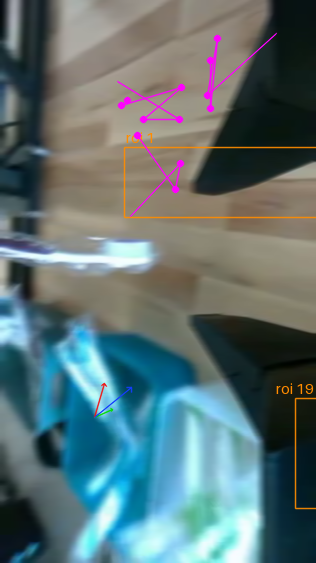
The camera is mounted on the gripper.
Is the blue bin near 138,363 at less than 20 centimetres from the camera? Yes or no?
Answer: No.
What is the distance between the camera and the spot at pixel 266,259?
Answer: About 22.5 centimetres.
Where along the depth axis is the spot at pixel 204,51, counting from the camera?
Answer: About 25.9 centimetres.
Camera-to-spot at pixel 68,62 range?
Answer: About 42.4 centimetres.
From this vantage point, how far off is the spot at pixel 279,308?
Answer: About 21.9 centimetres.
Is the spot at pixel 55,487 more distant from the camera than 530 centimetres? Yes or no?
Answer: No.
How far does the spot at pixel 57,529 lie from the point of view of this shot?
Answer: About 236.4 centimetres.
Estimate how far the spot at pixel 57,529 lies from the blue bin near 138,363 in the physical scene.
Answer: About 304.9 centimetres.
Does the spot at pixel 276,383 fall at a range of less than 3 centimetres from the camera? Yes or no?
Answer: No.
